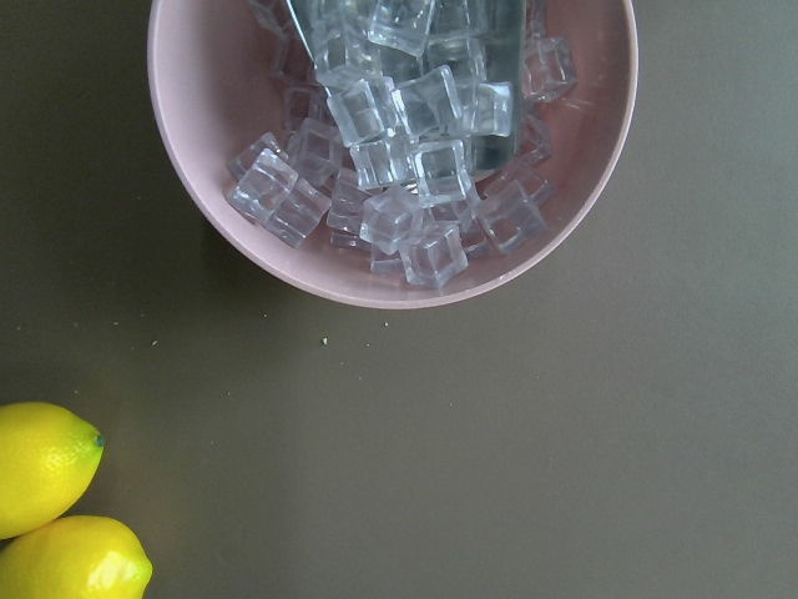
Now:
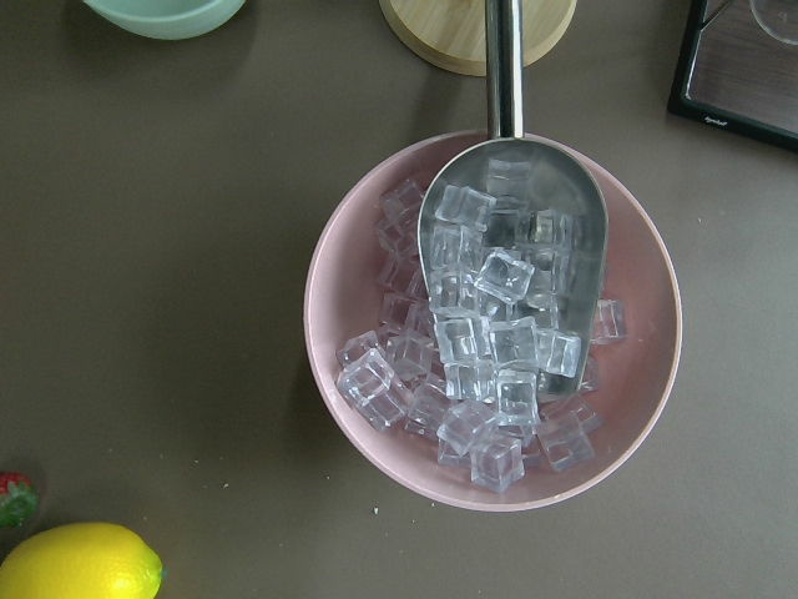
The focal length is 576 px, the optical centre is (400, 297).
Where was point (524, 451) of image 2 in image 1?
[465, 238]
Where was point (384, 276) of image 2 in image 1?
[275, 66]
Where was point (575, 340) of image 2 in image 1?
[505, 87]
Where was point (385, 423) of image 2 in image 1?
[301, 237]
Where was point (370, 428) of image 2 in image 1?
[286, 246]
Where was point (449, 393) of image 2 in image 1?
[361, 184]
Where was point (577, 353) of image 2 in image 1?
[510, 105]
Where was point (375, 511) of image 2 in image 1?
[325, 341]
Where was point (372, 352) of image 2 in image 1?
[264, 153]
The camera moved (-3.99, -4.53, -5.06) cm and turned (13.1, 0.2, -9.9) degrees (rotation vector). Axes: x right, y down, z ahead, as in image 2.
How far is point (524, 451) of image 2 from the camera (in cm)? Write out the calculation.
Same point in image 1: (465, 238)
Lens distortion: small
Without the rotation = (465, 238) rotated by (-13.1, -0.2, 9.9) degrees = (461, 382)
Parallax in y = 382 - 451 = -69 px
Pixels from centre = 382 - 297 = 85 px
Depth = (focal length * move down - pixels from centre * move ahead) / parallax = (576 * (-4.53) - 85 * (-5.06)) / (-69) = (-2609.28 - (-430.1)) / (-69) = -2179.18 / (-69) = 31.6 cm
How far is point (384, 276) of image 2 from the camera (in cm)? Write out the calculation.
Same point in image 1: (275, 66)
Lens distortion: small
Without the rotation = (275, 66) rotated by (-13.1, -0.2, 9.9) degrees = (309, 191)
Parallax in y = 191 - 276 = -85 px
Pixels from centre = 191 - 297 = -106 px
Depth = (focal length * move down - pixels from centre * move ahead) / parallax = (576 * (-4.53) - (-106) * (-5.06)) / (-85) = (-2609.28 - 536.36) / (-85) = -3145.64 / (-85) = 37.0 cm
